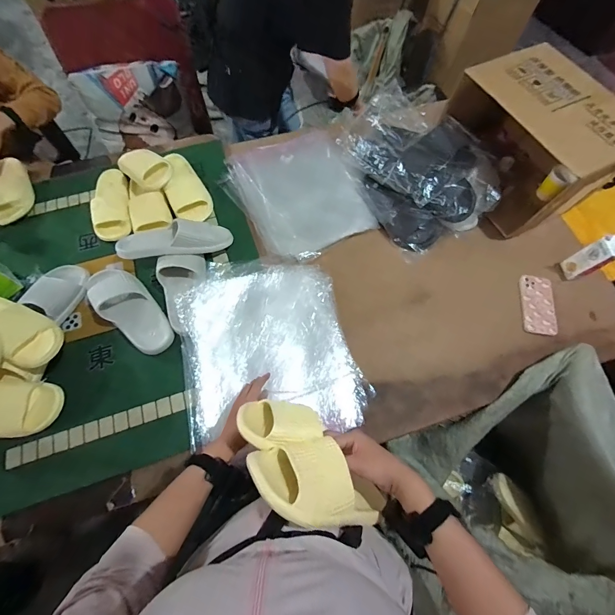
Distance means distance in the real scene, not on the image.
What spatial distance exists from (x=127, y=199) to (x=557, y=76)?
111.0 centimetres

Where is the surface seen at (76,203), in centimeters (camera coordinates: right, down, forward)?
(-64.9, -29.2, 86.8)

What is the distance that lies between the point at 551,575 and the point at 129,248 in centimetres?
114.3

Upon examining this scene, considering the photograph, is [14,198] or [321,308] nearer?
[321,308]

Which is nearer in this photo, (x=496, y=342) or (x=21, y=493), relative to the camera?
(x=21, y=493)

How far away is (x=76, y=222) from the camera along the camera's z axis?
2.697 feet

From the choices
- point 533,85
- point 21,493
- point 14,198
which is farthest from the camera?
point 14,198

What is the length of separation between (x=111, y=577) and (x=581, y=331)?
989 mm

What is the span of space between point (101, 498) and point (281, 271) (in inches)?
23.65

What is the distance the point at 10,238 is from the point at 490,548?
4.488 feet

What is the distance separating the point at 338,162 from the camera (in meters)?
0.901

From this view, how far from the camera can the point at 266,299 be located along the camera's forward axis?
74.2cm

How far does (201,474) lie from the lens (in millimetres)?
455

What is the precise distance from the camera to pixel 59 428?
63.9 cm

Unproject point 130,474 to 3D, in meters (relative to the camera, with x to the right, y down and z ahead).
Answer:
(-0.358, 0.338, 0.623)

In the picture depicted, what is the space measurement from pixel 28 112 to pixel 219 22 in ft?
2.006

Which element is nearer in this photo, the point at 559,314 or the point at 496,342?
the point at 559,314

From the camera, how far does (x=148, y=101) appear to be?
1.122 m

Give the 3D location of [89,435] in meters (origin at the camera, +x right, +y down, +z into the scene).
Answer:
(-0.452, 0.265, 0.640)

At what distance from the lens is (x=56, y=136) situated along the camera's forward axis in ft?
3.317

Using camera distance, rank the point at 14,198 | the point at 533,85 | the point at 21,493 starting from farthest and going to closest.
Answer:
the point at 14,198 → the point at 533,85 → the point at 21,493

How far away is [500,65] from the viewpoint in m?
0.756

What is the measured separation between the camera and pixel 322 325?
28.64 inches
